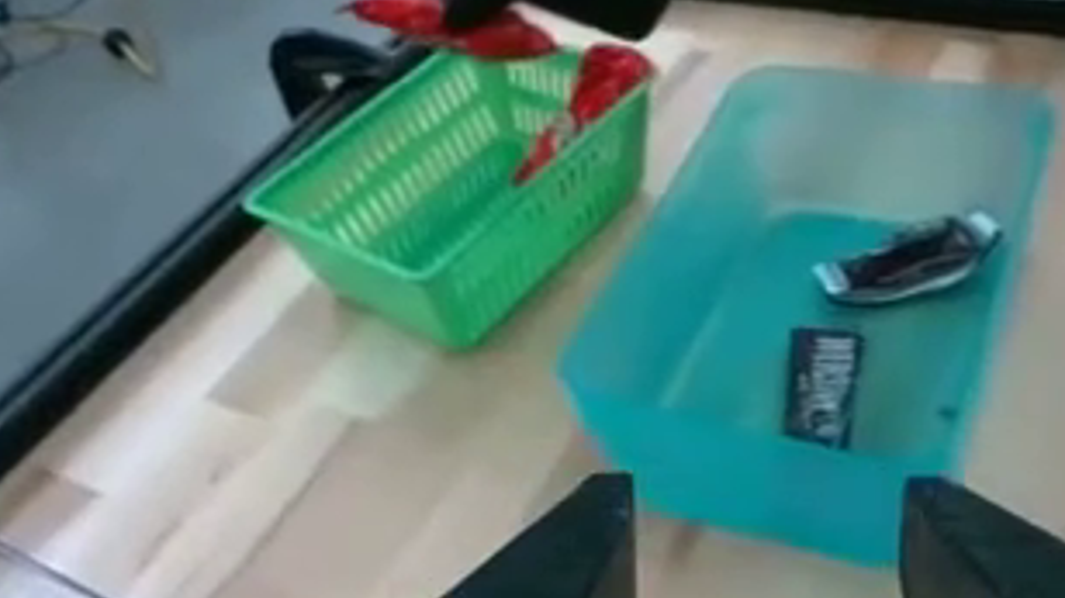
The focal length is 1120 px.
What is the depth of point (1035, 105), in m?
0.408
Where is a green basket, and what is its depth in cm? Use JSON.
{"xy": [458, 254], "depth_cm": 41.9}
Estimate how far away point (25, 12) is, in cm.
285.9
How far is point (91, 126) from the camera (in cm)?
238.9
